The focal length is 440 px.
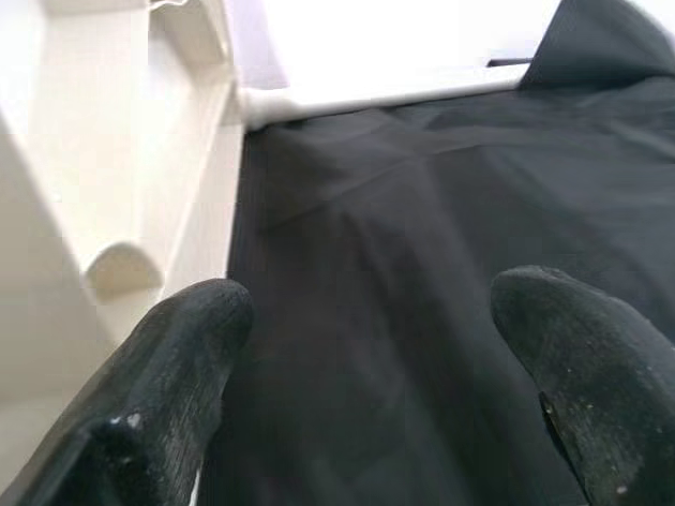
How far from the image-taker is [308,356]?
184 millimetres

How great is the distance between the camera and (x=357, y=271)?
0.231 meters

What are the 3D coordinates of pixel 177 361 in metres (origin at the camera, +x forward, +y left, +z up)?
(0.066, 0.024, -0.016)

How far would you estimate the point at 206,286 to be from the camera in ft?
0.289

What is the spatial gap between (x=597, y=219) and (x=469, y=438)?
0.539 ft

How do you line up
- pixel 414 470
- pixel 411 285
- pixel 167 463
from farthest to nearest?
pixel 411 285 → pixel 414 470 → pixel 167 463

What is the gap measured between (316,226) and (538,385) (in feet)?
0.678

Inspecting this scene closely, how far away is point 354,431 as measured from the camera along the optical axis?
0.153 metres

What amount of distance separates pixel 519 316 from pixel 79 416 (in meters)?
0.080

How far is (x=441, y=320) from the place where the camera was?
0.632 ft

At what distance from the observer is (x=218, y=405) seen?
83 millimetres

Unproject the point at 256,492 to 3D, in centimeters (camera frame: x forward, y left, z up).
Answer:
(13.7, 2.5, -7.5)

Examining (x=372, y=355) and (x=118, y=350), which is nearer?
(x=118, y=350)

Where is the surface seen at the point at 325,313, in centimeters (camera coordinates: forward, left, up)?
(20.6, 0.6, -2.8)

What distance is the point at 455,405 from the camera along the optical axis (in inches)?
6.12

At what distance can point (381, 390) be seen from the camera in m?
0.165

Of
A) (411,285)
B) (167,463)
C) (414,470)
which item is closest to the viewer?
(167,463)

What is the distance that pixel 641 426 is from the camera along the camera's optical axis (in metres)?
0.058

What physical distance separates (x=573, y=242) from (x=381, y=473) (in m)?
0.161

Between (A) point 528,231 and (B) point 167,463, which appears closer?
(B) point 167,463

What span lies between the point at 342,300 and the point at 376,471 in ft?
0.286

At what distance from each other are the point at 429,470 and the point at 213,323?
0.314 feet
